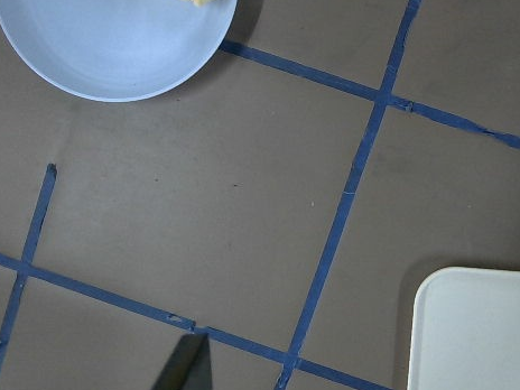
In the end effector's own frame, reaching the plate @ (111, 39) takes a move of 7.5 inches to the left, 4.9 inches up and 11.0 inches forward.
